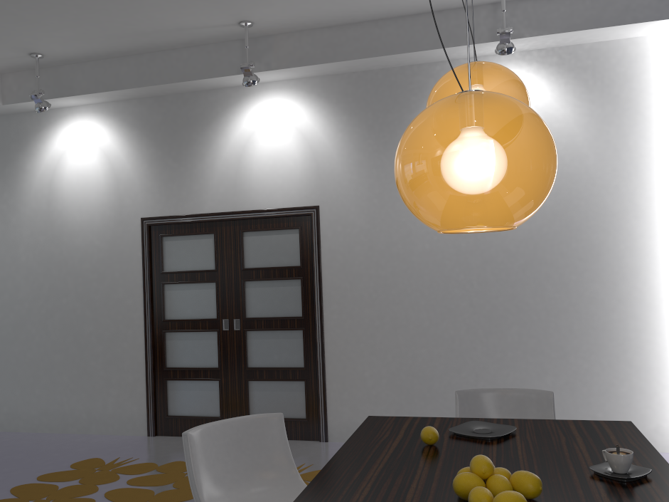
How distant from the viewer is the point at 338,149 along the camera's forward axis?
552 centimetres

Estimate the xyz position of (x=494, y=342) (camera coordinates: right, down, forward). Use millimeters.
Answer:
(1303, 747, 5140)

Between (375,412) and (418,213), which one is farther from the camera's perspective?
(375,412)

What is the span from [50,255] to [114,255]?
2.40 feet

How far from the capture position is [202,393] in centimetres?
581

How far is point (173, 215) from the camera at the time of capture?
5.90 metres

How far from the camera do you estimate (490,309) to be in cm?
516

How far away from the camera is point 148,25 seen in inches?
200

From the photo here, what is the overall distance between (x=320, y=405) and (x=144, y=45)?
3.49 m

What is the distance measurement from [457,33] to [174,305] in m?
3.45

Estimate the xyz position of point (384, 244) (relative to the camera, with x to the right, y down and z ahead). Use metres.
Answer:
(0.43, -0.05, 5.39)

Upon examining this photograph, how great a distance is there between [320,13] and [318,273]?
84.1 inches

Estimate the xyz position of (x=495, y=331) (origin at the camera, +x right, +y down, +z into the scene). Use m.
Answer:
(1.31, 0.65, 5.14)

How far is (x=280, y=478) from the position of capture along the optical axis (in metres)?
2.85

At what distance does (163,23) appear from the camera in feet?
16.5

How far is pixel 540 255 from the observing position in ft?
16.6

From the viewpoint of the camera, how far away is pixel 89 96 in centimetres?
589

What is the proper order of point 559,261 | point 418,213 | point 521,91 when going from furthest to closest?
point 559,261
point 521,91
point 418,213

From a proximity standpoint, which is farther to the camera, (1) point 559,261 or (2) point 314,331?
(2) point 314,331

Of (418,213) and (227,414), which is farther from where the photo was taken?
(227,414)

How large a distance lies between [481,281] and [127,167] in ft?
11.4

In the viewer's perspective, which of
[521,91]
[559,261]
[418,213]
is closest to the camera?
[418,213]

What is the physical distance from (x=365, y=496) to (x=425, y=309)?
3.51m
